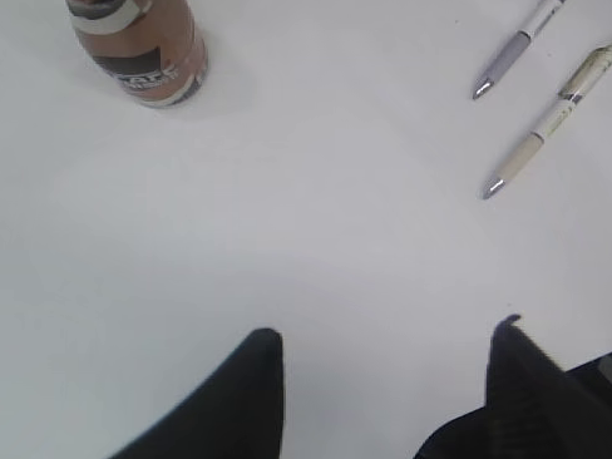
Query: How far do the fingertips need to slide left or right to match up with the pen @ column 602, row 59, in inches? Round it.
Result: Right: 6 inches.
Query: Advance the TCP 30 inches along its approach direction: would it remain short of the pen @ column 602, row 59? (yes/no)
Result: No.
